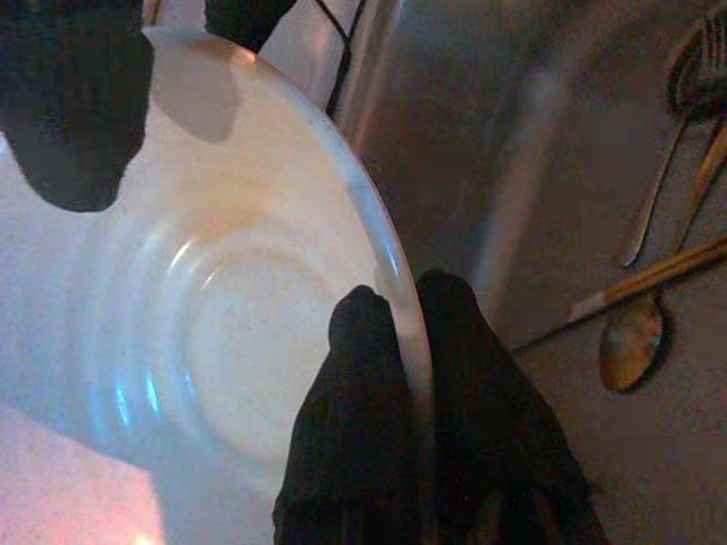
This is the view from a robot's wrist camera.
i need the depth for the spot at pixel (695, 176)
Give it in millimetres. about 308 mm
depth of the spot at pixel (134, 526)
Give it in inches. about 5.8 in
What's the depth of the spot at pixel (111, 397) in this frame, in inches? about 6.3 in
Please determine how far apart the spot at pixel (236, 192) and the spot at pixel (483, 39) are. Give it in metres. about 0.369 m
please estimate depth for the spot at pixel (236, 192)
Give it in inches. about 5.0 in
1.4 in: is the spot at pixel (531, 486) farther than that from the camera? yes
